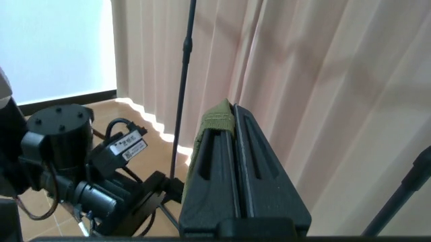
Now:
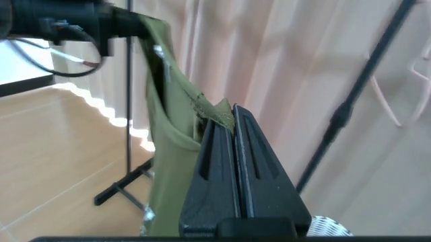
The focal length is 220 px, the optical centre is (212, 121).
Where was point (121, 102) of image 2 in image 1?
[171, 120]
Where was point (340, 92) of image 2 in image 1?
[419, 129]
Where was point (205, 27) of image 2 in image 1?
[261, 51]
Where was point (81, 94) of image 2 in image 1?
[137, 108]
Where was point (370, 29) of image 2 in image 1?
out of view
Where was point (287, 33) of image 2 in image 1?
[353, 59]
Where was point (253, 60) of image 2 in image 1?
[311, 86]
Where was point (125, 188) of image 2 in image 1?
[166, 206]
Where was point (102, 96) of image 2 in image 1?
[155, 112]
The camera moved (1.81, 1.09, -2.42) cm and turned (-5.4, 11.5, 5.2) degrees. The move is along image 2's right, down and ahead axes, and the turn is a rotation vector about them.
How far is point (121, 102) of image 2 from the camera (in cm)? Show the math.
Match in image 1: (171, 120)
Lens distortion: small
Without the rotation = (171, 120) rotated by (5.4, -11.5, -5.2) degrees = (122, 105)
Parallax in y = 105 - 102 = 3 px, too small to triangulate
Depth by eye ≈ 127.1 cm
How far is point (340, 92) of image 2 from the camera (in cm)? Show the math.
Match in image 1: (419, 129)
Lens distortion: too large to triangulate
Depth by eye ≈ 73.7 cm
